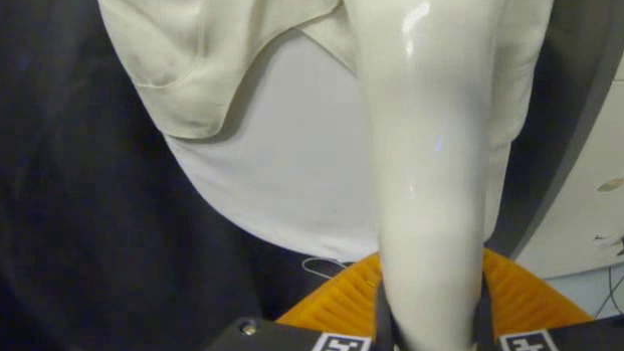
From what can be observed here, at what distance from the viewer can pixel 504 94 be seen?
0.17 meters

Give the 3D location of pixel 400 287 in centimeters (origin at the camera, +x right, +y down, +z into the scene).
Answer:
(2.7, 4.5, 10.5)

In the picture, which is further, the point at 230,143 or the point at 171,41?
the point at 230,143

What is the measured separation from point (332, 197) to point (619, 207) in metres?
0.38

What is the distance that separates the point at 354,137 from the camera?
0.822ft

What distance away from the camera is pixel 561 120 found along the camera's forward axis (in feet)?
0.66

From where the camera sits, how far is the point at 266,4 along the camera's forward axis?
0.596 ft

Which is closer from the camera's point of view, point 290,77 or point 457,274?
point 457,274

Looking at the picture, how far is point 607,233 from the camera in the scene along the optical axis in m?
0.37

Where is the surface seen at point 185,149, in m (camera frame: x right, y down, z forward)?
(-0.137, -0.024, 0.332)

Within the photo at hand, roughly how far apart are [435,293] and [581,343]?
0.05 meters

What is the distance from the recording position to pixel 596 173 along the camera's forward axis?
242 mm

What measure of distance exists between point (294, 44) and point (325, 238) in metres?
0.26

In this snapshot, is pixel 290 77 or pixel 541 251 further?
pixel 541 251

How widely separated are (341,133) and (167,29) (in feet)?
0.58

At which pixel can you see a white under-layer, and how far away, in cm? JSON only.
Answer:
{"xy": [282, 151], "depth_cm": 28.8}

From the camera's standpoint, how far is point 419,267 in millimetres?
100

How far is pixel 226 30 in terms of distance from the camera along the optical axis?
0.678ft

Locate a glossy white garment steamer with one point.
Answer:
(428, 80)
